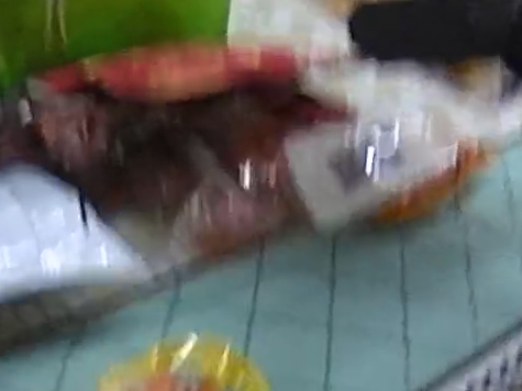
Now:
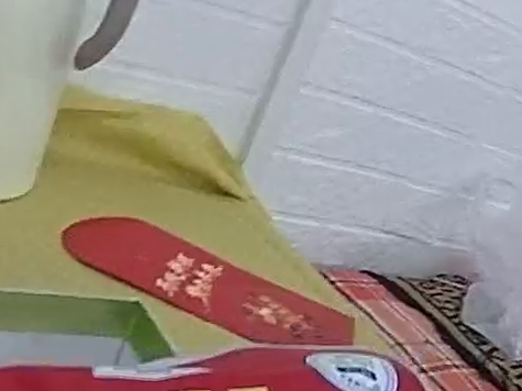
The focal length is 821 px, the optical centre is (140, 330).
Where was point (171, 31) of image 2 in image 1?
out of view
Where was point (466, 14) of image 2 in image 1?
out of view
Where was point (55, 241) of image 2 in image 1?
out of view
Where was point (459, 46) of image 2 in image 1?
out of view
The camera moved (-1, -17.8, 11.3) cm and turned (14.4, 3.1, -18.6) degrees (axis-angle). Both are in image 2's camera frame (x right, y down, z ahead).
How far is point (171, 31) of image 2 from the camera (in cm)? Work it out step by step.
Same point in image 1: out of view, so can't triangulate
Depth ≈ 71.0 cm
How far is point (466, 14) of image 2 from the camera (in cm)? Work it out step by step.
Same point in image 1: out of view, so can't triangulate
Depth ≈ 81.8 cm
